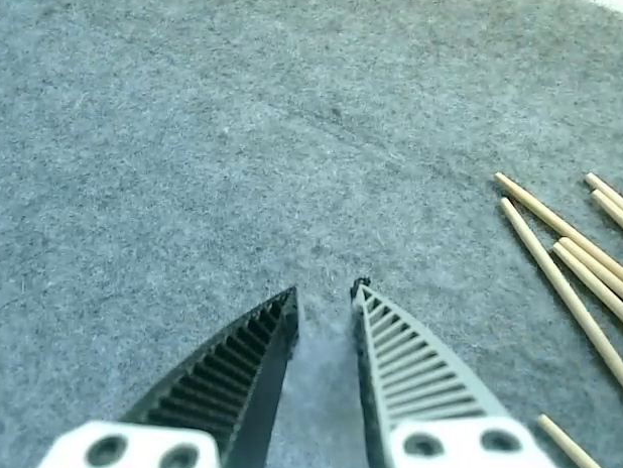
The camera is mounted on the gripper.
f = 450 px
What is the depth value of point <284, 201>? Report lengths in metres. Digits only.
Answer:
0.228
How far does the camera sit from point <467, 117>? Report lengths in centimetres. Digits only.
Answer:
24.3
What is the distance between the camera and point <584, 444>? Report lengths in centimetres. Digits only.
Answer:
17.6
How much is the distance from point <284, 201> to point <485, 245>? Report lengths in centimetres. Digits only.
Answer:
9.8
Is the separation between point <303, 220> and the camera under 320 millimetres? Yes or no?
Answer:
yes
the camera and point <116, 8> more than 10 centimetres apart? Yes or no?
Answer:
yes
